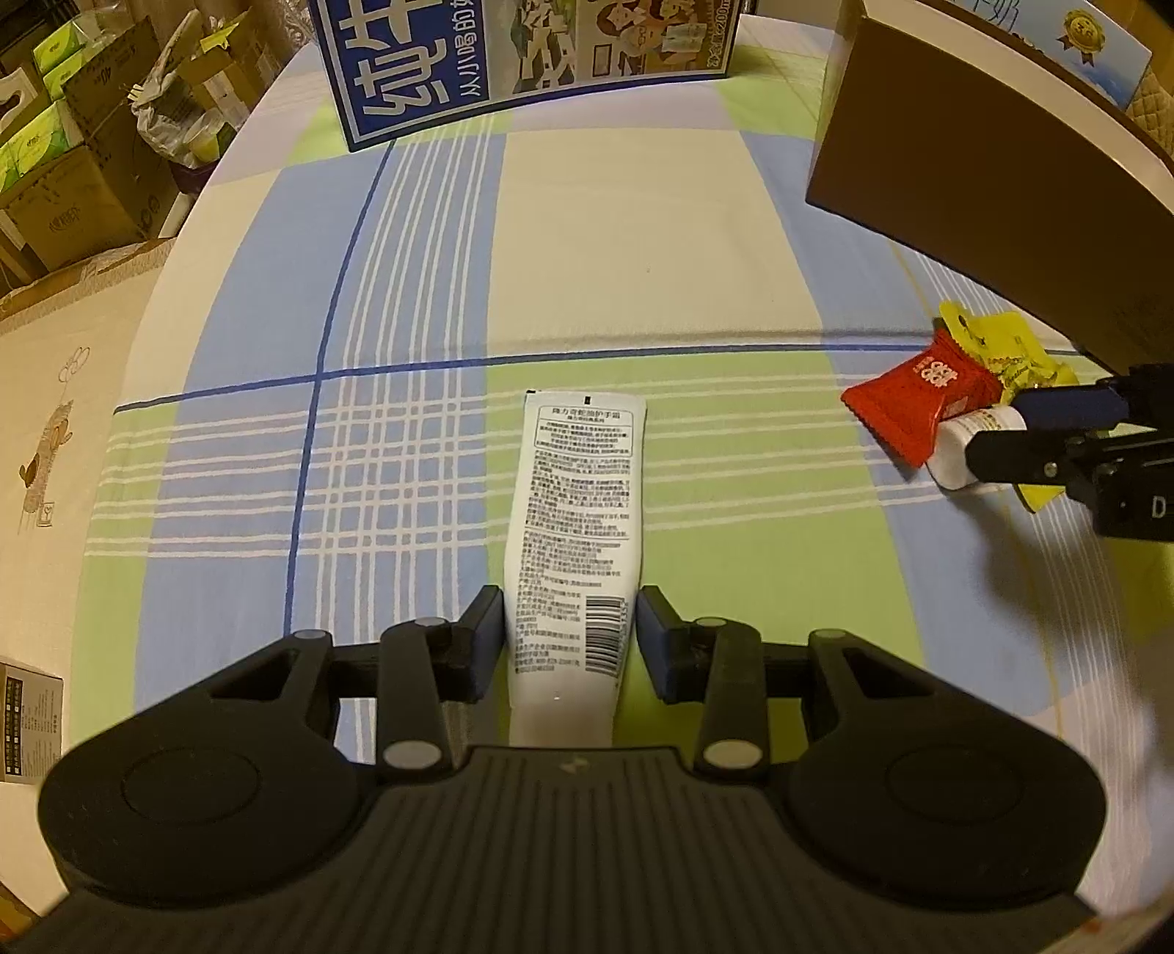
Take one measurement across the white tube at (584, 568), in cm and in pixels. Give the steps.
Real size ≈ 4.2 cm
Opposite edges: (504, 566), (640, 571)
Apparent size = √((640 − 504)² + (571 − 566)²) = 136 px
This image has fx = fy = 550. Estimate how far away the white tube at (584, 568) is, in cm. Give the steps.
Distance from the camera = focal length × real size ÷ apparent size = 550 × 4.2 ÷ 136 = 17.0 cm
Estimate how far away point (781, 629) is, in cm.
16.7
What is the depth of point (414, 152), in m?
0.28
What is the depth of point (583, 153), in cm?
27.4
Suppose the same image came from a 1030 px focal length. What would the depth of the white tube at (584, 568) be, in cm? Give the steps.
Distance from the camera = focal length × real size ÷ apparent size = 1030 × 4.2 ÷ 136 = 31.8 cm
